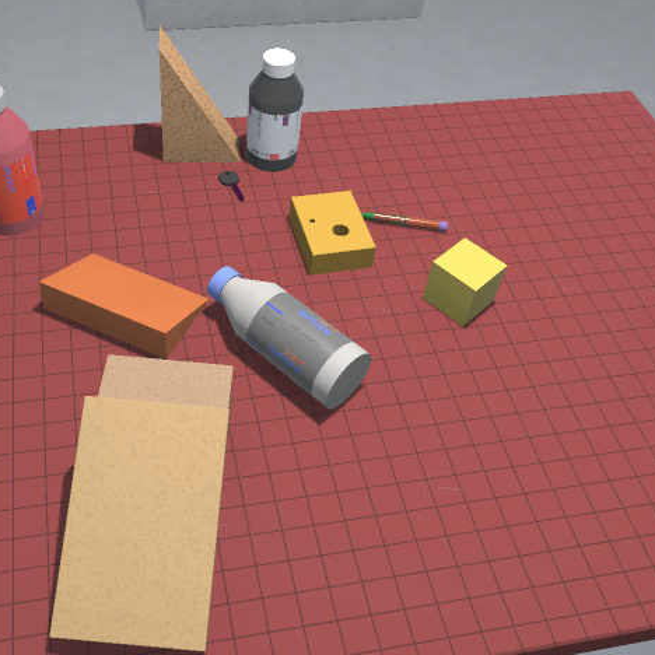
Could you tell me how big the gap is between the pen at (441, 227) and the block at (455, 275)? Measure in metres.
0.053
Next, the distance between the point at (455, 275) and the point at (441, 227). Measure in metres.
0.109
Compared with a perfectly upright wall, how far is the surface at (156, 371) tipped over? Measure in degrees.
90
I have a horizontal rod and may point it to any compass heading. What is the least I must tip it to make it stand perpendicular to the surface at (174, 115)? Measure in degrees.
0
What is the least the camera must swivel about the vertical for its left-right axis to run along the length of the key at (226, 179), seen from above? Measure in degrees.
64
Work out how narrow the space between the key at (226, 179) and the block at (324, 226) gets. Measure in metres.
0.048
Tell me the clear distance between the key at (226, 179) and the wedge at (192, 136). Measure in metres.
0.017
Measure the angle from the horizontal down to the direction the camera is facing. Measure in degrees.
49
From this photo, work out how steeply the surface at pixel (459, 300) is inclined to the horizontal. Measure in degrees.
90
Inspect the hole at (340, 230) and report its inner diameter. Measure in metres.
0.016
